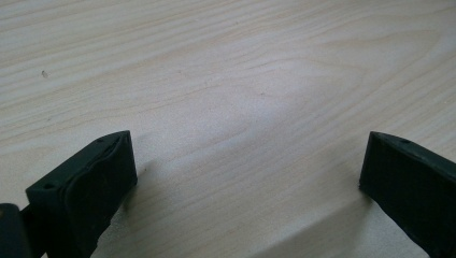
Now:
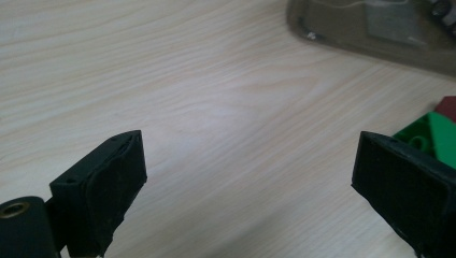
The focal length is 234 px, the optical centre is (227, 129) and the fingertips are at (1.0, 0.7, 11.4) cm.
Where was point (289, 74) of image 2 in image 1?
[400, 27]
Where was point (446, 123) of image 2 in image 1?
out of view
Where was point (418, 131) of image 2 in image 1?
out of view
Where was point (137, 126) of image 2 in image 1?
[206, 86]
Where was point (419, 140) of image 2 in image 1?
out of view
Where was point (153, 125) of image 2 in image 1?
[226, 85]
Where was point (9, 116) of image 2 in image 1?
[55, 71]
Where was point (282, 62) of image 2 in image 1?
[388, 12]
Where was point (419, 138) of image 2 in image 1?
out of view
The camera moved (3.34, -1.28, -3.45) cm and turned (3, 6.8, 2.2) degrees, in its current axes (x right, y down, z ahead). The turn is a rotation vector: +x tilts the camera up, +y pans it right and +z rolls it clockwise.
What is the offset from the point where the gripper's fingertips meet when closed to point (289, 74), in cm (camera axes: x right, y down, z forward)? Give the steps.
Same point in image 1: (400, 27)
Lens distortion: small
Without the rotation = (400, 27) rotated by (-3, -6.8, -2.2) degrees = (354, 43)
Shift in x = 354 - 289 = 65 px
Pixels from centre = 354 - 227 = 127 px
Depth = (focal length · move right - pixels from centre · move ahead) / shift = (234 · 3.34 - 127 · (-3.45)) / 65 = (781.56 - (-438.15)) / 65 = 1219.71 / 65 = 18.8 cm
Right of the camera = (x - centre x) · depth / focal length = (289 - 227) · 18.8 / 234 = 5.0 cm
Down from the camera = (y - centre y) · depth / focal length = (74 - 129) · 18.8 / 234 = -4.4 cm
Offset = (right, down, depth) - fingertips = (5.0, -4.4, 18.8) - (1.0, 0.7, 11.4) = (4.0, -5.1, 7.4) cm
Between the fingers? no
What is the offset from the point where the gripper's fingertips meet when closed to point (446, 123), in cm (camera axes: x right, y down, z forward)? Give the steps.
Same point in image 1: out of view, so can't triangulate
Depth by eye ≈ 13.3 cm
Right of the camera ≈ 12.6 cm
Down from the camera ≈ -0.4 cm
Offset = (right, down, depth) - fingertips = (12.6, -0.4, 13.3) - (1.0, 0.7, 11.4) = (11.6, -1.1, 1.9) cm
Between the fingers? no
